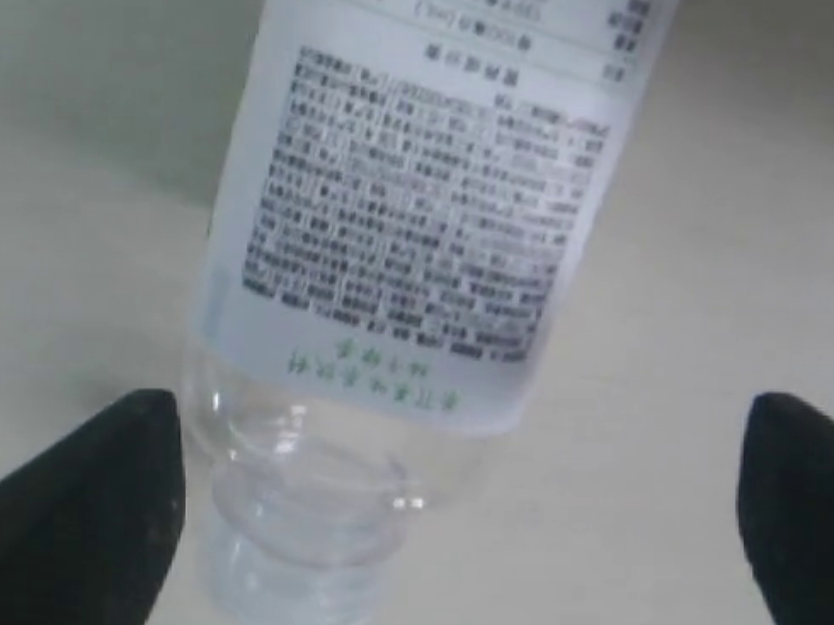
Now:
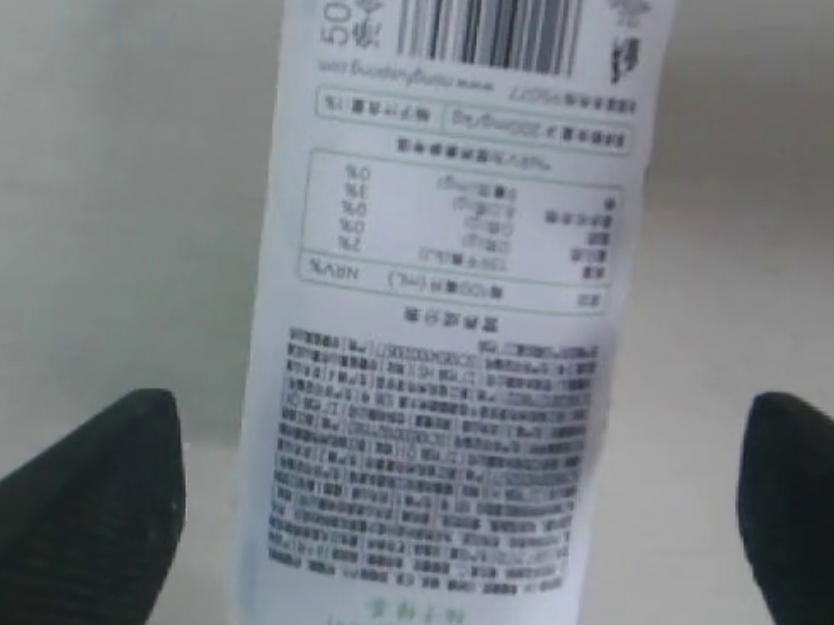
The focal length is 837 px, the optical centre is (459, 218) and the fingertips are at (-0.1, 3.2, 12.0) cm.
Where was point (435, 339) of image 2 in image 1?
[452, 84]
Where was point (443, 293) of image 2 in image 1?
[469, 34]
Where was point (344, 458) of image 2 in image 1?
[336, 194]
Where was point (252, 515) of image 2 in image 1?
[228, 244]
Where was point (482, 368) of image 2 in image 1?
[493, 124]
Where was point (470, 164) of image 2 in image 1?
out of view
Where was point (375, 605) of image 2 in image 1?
[342, 346]
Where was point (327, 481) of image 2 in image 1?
[315, 214]
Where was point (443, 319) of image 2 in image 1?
[464, 63]
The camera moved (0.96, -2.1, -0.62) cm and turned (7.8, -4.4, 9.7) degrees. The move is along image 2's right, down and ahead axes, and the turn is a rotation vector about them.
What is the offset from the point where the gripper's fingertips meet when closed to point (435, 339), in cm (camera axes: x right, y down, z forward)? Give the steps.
Match in image 1: (452, 84)
Lens distortion: small
Corrected for the turn = (452, 84) rotated by (-7.8, 4.4, -9.7) degrees = (503, 196)
Parallax in y = 196 - 339 = -143 px
Pixels from centre = 196 - 218 = -22 px
Depth = (focal length * move down - pixels from centre * move ahead) / parallax = (837 * (-2.1) - (-22) * (-0.62)) / (-143) = (-1757.7 - 13.64) / (-143) = -1771.34 / (-143) = 12.4 cm
Right of the camera = (x - centre x) * depth / focal length = (435 - 459) * 12.4 / 837 = -0.4 cm
Down from the camera = (y - centre y) * depth / focal length = (339 - 218) * 12.4 / 837 = 1.8 cm
Offset = (right, down, depth) - fingertips = (-0.4, 1.8, 12.4) - (-0.1, 3.2, 12.0) = (-0.3, -1.4, 0.4) cm
Would closing now pinch that exact spot? maybe
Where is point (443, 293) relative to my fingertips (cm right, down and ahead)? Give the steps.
Match in image 1: (469, 34)
Lens distortion: small
Corrected for the turn = (469, 34) rotated by (-7.8, 4.4, -9.7) degrees = (511, 145)
Parallax in y = 145 - 293 = -148 px
Pixels from centre = 145 - 218 = -73 px
Depth = (focal length * move down - pixels from centre * move ahead) / parallax = (837 * (-2.1) - (-73) * (-0.62)) / (-148) = (-1757.7 - 45.26) / (-148) = -1802.96 / (-148) = 12.2 cm
Right of the camera = (x - centre x) * depth / focal length = (443 - 459) * 12.2 / 837 = -0.2 cm
Down from the camera = (y - centre y) * depth / focal length = (293 - 218) * 12.2 / 837 = 1.1 cm
Offset = (right, down, depth) - fingertips = (-0.2, 1.1, 12.2) - (-0.1, 3.2, 12.0) = (-0.1, -2.1, 0.2) cm
Would closing now pinch that exact spot? no
